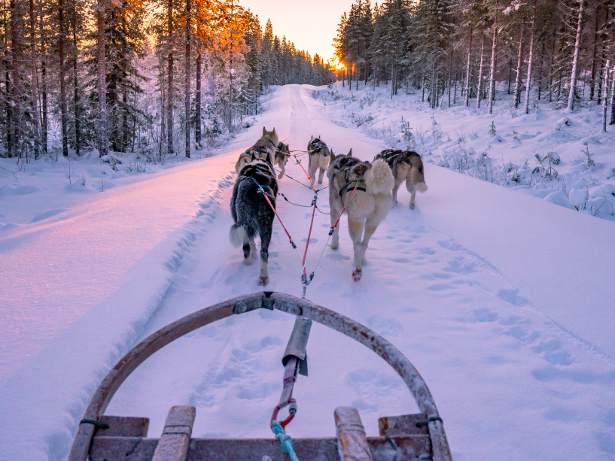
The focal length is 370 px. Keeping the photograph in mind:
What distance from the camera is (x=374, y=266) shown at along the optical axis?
5.12 m

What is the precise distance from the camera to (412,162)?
302 inches

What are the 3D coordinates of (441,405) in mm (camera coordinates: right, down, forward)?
(961, 1247, 2543)

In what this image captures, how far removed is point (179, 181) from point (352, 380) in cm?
807

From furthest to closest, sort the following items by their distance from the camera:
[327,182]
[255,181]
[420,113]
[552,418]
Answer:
[420,113]
[327,182]
[255,181]
[552,418]

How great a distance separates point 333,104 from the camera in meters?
53.1

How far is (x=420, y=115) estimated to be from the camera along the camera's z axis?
92.1 ft

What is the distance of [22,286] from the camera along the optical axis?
12.8 feet

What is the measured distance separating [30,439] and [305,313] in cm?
164

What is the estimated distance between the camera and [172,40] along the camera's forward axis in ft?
59.3

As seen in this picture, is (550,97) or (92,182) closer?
(92,182)

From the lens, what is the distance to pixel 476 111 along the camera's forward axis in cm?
2606

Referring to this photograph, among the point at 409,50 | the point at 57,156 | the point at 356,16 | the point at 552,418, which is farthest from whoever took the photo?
the point at 356,16

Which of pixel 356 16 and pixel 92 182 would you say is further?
pixel 356 16

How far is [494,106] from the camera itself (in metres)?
30.9

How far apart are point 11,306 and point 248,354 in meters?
2.16

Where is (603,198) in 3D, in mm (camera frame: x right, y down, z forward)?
(6077, -666, 7048)

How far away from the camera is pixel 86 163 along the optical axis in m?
14.8

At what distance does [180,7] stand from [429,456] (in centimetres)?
2100

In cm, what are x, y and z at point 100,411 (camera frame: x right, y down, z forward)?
(-76, 68, 144)

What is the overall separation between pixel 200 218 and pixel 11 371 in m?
4.39

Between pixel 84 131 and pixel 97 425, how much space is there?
24664 millimetres

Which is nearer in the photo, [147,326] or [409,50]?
[147,326]
